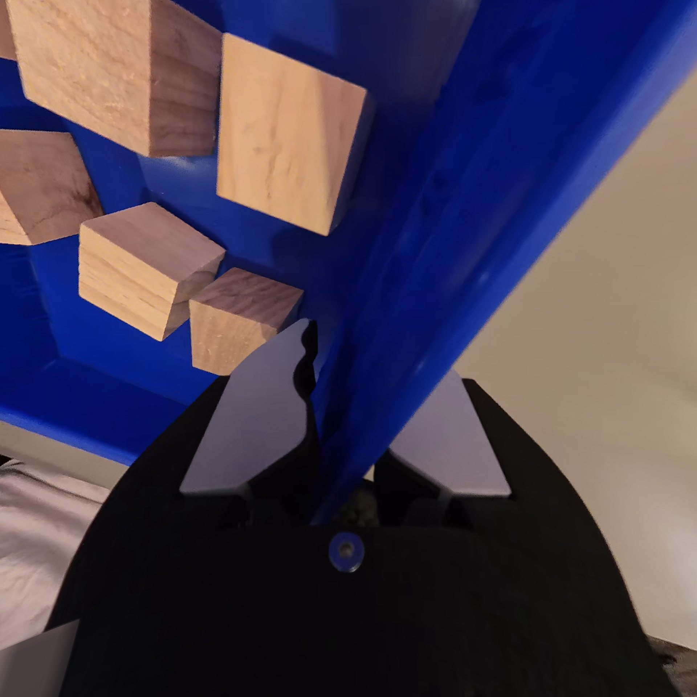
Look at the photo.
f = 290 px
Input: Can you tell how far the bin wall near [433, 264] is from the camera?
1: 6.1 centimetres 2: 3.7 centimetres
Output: 1: 6.1 centimetres
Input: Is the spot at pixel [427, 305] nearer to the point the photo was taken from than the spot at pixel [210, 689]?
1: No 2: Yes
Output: 1: No
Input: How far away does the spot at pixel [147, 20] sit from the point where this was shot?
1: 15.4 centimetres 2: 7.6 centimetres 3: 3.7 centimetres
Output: 2: 7.6 centimetres
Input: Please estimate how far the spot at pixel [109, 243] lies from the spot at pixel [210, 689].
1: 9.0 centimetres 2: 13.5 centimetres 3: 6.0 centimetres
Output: 2: 13.5 centimetres
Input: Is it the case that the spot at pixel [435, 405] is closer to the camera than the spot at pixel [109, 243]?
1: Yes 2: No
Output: 1: Yes
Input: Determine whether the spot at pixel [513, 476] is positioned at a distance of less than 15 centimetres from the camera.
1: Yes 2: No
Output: 1: Yes
